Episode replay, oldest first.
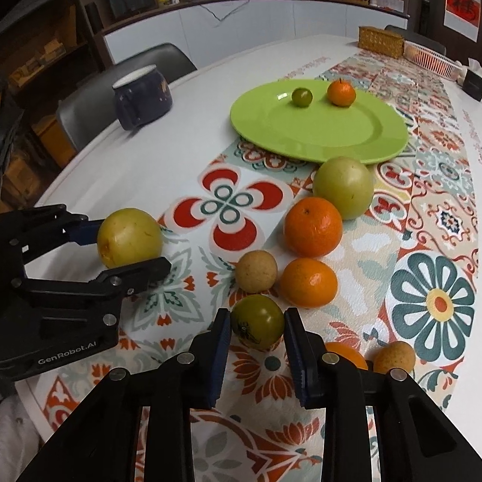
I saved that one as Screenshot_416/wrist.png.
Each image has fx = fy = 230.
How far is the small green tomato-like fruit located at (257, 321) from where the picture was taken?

about 10.8 cm

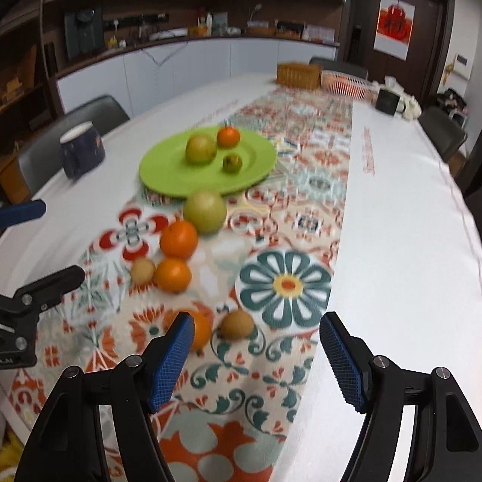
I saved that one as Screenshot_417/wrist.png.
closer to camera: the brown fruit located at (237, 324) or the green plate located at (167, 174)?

the brown fruit

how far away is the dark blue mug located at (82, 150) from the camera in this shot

about 31.2 cm

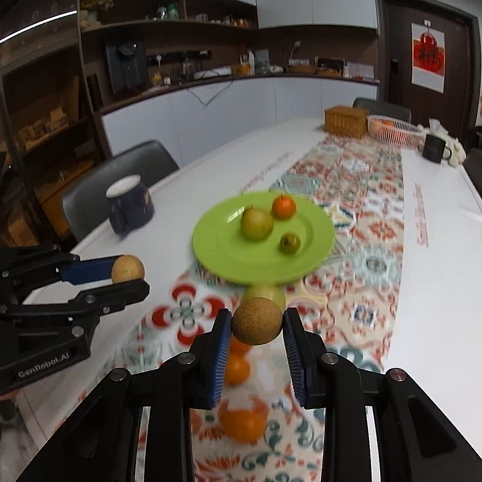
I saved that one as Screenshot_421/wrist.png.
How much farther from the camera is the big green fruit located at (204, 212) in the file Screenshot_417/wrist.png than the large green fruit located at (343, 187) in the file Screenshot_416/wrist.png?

8.4 cm

